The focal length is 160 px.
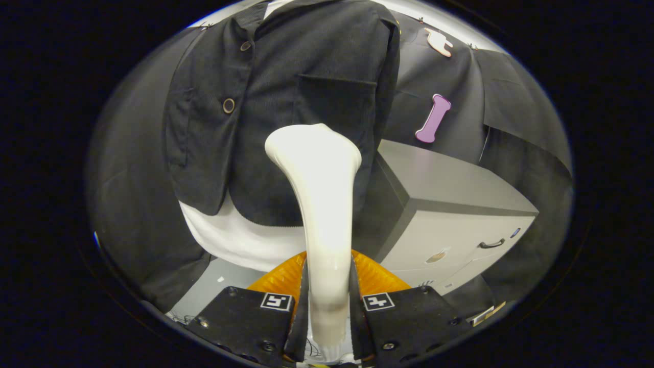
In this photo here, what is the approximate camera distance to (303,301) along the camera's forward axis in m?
0.065

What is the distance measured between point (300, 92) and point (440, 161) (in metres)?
0.343

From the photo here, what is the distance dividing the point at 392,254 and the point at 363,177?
134 millimetres

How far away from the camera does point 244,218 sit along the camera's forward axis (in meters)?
0.238

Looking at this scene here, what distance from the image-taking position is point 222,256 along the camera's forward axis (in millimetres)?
268

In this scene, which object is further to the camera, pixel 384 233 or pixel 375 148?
pixel 375 148

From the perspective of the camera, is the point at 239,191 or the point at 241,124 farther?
the point at 239,191

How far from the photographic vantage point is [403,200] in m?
0.155

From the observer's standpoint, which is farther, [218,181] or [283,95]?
[218,181]

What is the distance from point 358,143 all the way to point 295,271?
18.4cm

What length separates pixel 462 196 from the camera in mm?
164

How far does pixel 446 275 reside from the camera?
24.6 centimetres

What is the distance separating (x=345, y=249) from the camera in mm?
116

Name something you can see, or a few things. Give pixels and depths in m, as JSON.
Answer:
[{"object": "grey cabinet", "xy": [460, 204], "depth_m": 0.145}, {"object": "white garment steamer", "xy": [323, 204], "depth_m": 0.124}, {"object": "grey floor", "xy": [214, 286], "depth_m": 0.696}, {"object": "white shirt", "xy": [240, 240], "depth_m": 0.252}, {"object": "dark jacket", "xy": [286, 102], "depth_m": 0.170}]

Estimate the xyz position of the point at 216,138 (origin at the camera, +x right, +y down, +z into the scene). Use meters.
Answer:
(-0.160, -0.077, 0.177)

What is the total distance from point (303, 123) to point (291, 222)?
0.161m

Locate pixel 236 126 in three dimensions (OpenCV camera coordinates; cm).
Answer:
(-12.1, -8.7, 17.0)

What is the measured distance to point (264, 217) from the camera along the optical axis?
0.231 meters
